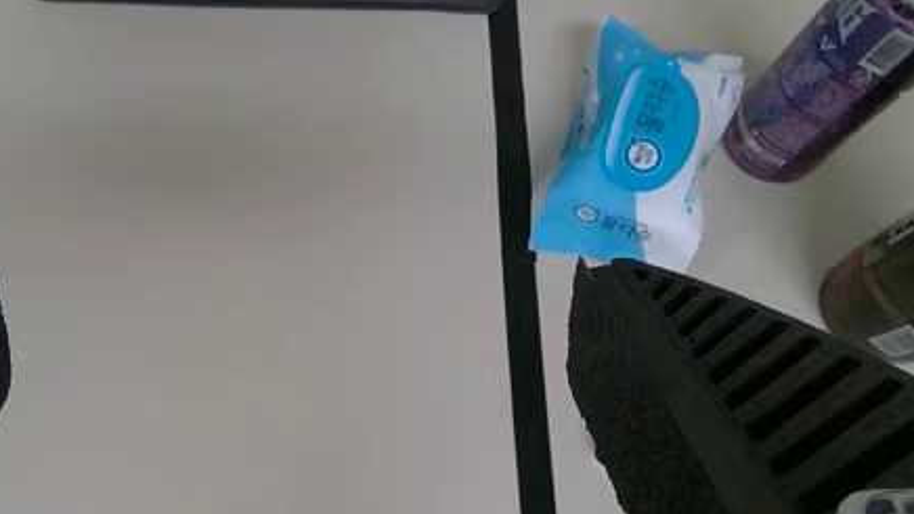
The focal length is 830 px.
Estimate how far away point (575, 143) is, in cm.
46.0
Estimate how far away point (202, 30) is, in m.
0.509
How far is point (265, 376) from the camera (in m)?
0.430
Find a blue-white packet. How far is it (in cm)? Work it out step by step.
Location: (655, 108)
Opposite edges: (570, 132), (698, 172)
Size in pixels = sqrt((698 - 570)^2 + (172 - 132)^2) = 134 px
Physical size ≈ 7.1 cm
Depth = focal length * physical size / size in pixels = 830 * 7.1 / 134 = 44.0 cm
